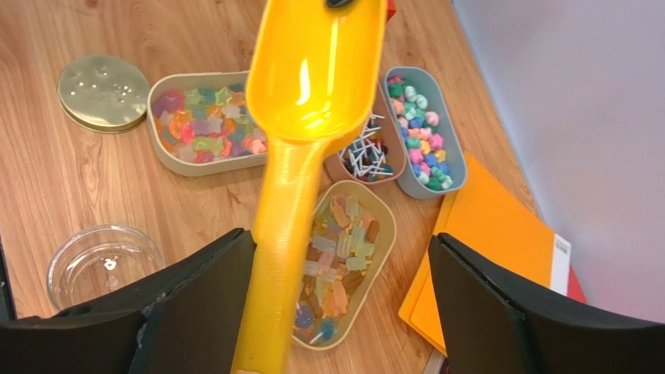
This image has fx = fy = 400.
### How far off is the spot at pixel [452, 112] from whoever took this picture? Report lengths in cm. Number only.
65.3

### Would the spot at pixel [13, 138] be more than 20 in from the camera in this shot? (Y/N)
N

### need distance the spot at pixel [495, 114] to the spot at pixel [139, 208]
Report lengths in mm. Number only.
591

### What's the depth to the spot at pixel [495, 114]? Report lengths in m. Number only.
0.703

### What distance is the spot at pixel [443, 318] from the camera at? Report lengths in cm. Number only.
12.6

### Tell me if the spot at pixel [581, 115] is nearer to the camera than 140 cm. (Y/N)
Y

